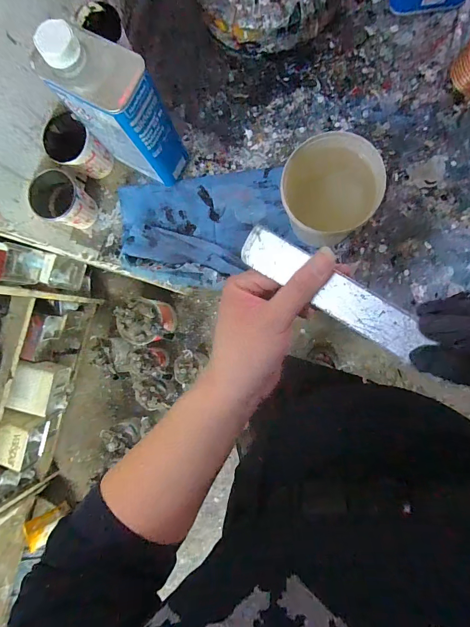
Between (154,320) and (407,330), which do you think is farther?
(154,320)

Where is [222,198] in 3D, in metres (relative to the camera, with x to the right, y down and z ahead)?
(-0.019, -0.172, 0.516)

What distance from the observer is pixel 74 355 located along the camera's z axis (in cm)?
136.3

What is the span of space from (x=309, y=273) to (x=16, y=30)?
1.422 ft

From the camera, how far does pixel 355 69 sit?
483 millimetres

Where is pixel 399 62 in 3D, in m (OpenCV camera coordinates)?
(0.226, -0.344, 0.475)

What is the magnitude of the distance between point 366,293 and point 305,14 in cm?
40.2

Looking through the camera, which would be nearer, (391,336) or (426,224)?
(391,336)

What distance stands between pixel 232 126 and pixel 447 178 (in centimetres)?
31.0

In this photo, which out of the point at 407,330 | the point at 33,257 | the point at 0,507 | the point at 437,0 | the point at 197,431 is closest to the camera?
the point at 407,330

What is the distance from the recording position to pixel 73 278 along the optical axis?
1170 mm

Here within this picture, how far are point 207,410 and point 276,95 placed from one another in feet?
1.484

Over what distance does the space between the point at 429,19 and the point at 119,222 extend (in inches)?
20.37

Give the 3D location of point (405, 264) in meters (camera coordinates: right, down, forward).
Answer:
(0.233, -0.067, 0.473)

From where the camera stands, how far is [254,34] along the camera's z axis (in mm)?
454

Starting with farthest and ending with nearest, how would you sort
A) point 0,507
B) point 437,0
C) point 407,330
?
point 0,507
point 437,0
point 407,330

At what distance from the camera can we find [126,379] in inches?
56.21

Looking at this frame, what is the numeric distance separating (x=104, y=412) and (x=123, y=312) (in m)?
0.520

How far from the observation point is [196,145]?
518 millimetres

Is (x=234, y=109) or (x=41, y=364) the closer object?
(x=234, y=109)

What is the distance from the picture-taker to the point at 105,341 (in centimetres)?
135.4

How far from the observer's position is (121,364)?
1369mm

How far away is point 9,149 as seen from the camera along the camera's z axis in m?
0.430
